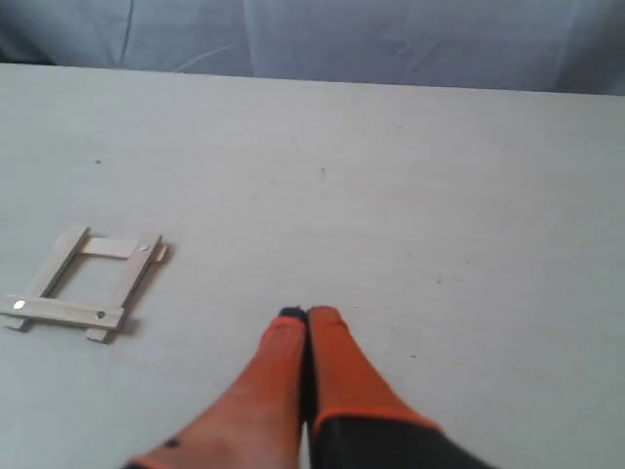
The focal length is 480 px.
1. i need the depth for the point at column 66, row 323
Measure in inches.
About 16.6 inches
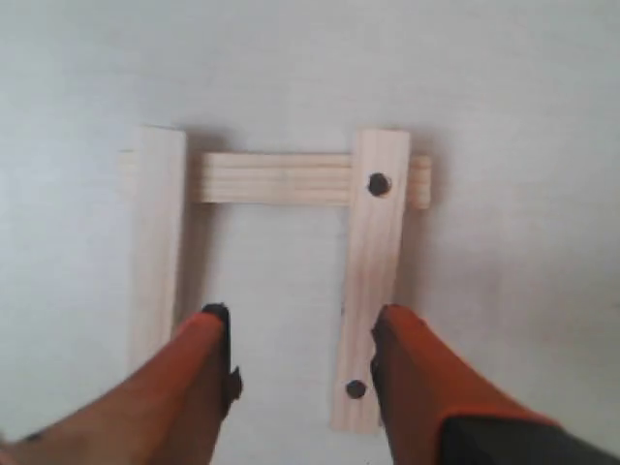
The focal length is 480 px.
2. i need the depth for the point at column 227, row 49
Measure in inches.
About 6.6 inches
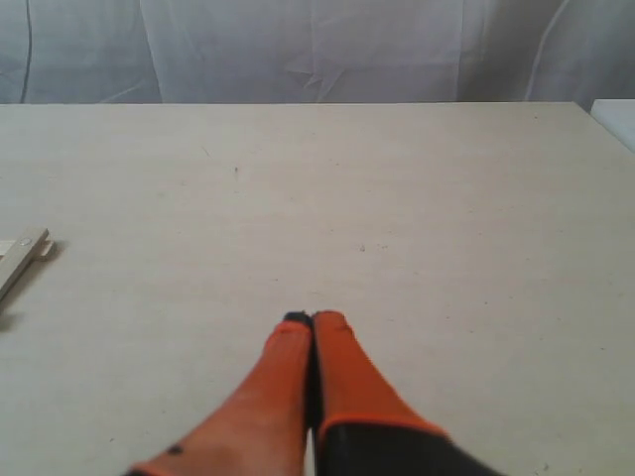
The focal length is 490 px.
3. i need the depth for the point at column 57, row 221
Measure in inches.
About 18.3 inches
